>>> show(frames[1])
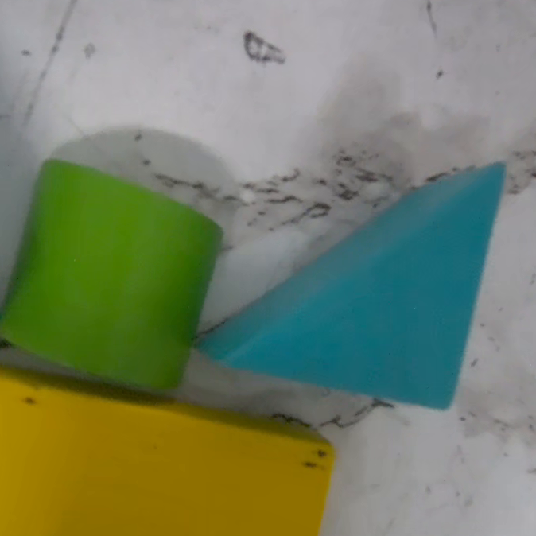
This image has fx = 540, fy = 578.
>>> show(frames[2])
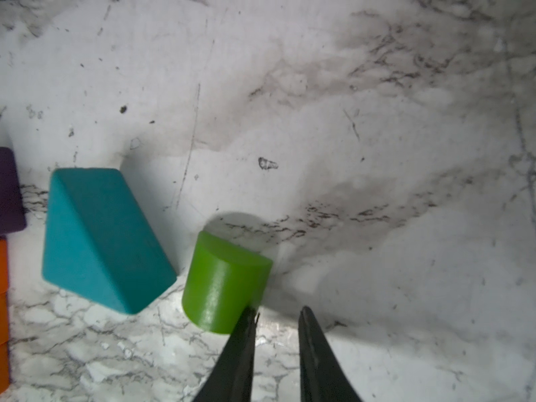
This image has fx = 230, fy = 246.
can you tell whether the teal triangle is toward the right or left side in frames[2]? left
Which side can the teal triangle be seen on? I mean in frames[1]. right
